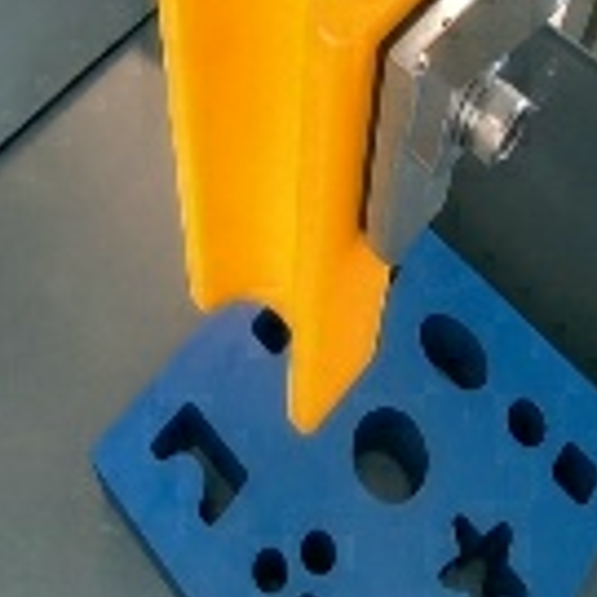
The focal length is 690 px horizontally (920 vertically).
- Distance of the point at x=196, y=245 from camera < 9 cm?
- No
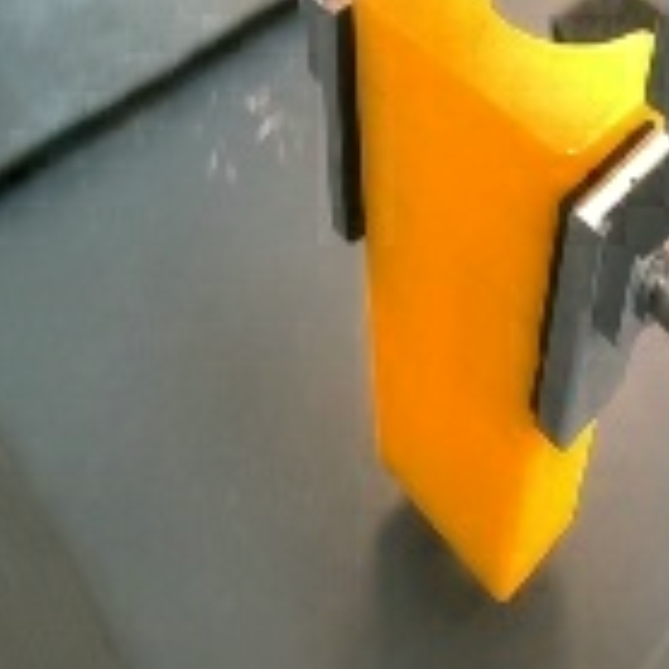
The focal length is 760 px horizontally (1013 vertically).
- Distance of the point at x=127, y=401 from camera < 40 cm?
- Yes
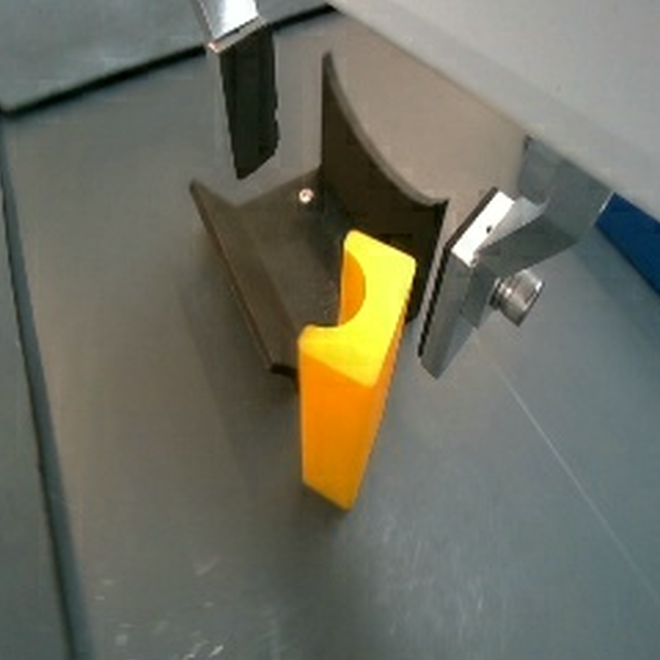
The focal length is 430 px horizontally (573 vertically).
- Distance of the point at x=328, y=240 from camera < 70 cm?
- Yes
